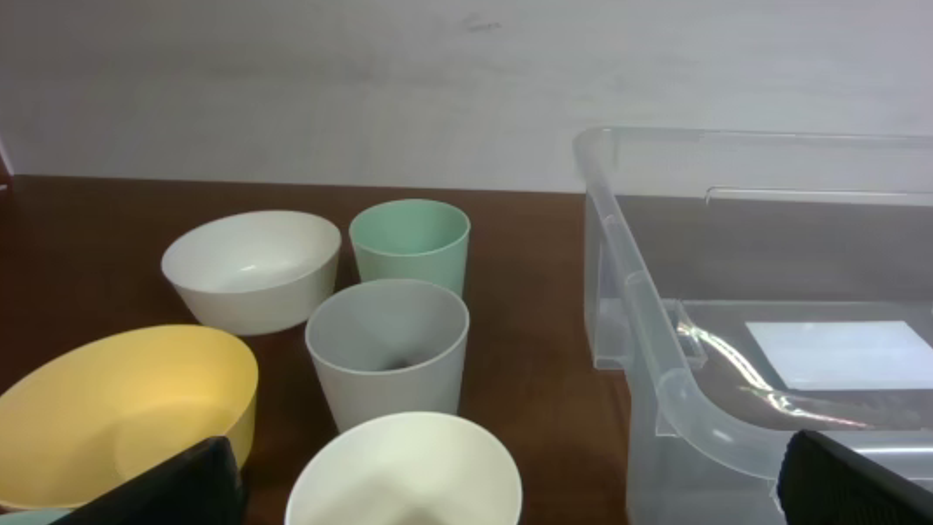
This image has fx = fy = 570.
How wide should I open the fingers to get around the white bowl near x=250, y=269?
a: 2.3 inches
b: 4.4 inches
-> b
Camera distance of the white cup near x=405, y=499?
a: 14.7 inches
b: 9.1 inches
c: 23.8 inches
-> b
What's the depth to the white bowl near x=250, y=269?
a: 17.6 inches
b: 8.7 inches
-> a
